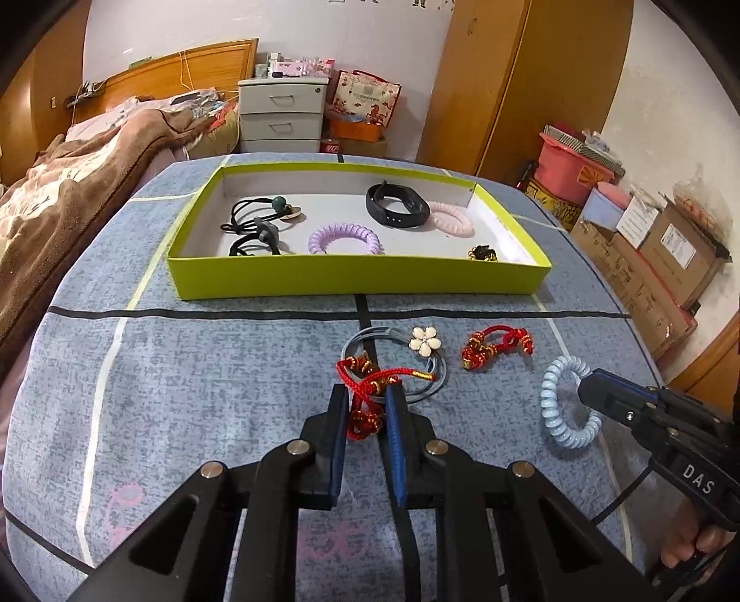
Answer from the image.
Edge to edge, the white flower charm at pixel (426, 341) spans 1.6 centimeters.
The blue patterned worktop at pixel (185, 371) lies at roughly 12.5 centimeters from the camera.
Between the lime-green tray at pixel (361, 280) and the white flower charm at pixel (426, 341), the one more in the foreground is the white flower charm.
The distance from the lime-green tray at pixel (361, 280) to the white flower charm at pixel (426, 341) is 5.4 centimeters.
